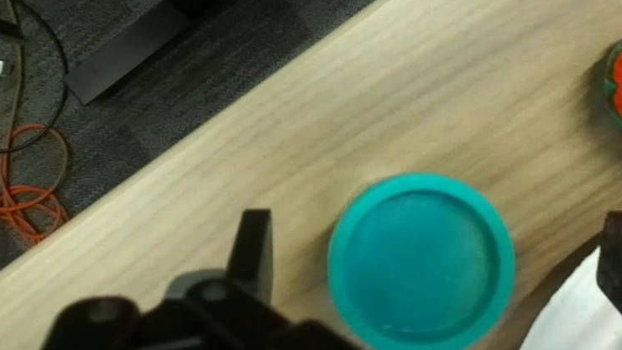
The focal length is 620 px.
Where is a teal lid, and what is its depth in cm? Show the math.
Location: (422, 249)
Edges: (328, 266), (514, 266)
Span in pixels = 514 - 328 = 186 px
True span ≈ 5.1 cm
Depth = focal length × true span / span in pixels = 620 × 5.1 / 186 = 17.0 cm
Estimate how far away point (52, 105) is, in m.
1.30
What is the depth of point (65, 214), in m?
1.31
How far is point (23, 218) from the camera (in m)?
1.31
